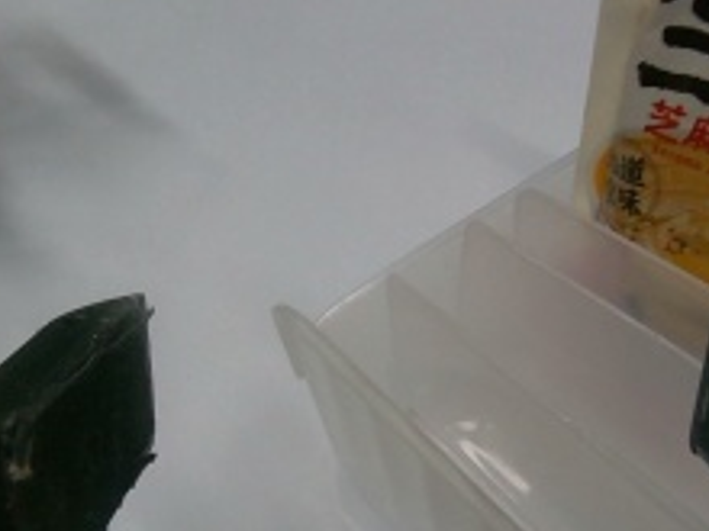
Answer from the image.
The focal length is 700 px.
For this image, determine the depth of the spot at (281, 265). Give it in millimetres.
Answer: Around 282 millimetres.
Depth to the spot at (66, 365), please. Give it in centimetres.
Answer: Around 7.3 centimetres.
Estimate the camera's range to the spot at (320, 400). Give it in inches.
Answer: Around 6.6 inches.
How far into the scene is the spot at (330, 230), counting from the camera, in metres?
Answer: Around 0.294 metres.
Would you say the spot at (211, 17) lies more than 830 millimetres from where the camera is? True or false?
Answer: False.
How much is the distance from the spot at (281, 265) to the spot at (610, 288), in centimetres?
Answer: Around 13.5 centimetres.
